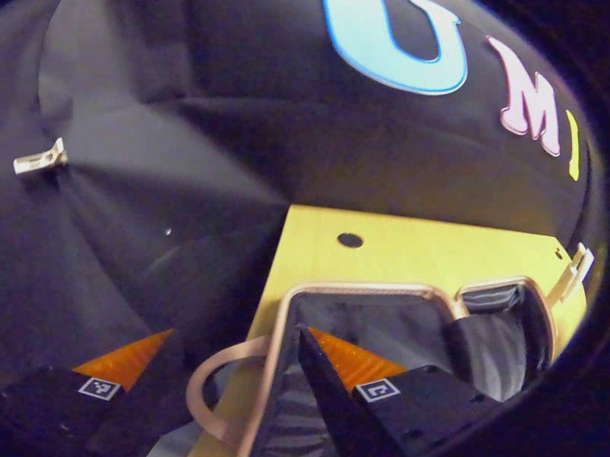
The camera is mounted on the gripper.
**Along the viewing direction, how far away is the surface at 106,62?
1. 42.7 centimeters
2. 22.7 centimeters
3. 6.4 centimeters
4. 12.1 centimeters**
2

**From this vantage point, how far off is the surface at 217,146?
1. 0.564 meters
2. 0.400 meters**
2

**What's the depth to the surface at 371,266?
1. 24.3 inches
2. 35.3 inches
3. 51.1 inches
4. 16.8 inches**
4

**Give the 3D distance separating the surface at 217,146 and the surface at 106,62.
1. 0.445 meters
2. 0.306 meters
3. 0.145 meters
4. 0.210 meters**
2

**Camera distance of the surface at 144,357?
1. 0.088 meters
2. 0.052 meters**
1

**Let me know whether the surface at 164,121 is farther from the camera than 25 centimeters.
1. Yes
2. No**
1

